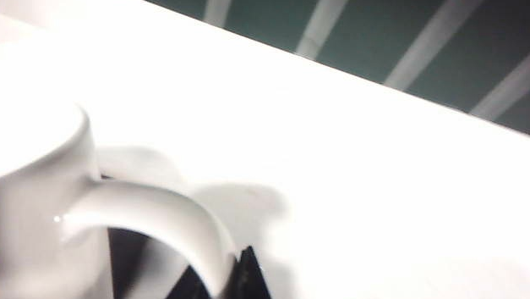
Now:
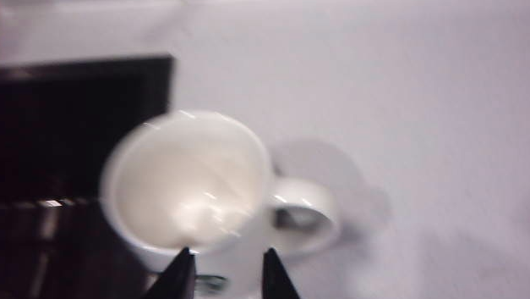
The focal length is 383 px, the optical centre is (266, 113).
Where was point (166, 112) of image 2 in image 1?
out of view
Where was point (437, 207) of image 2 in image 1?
out of view
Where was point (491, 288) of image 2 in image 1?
out of view
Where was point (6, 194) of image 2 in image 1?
out of view
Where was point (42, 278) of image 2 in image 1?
out of view
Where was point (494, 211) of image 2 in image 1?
out of view
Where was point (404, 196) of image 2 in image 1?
out of view
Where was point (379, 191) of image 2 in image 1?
out of view
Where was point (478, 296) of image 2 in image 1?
out of view
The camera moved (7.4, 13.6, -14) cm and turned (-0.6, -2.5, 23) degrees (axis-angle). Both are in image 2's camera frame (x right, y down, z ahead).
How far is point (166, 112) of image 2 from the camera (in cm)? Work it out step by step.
In image 1: out of view, so can't triangulate
Depth ≈ 34.7 cm
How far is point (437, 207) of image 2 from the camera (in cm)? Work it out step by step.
In image 1: out of view, so can't triangulate
Depth ≈ 28.0 cm
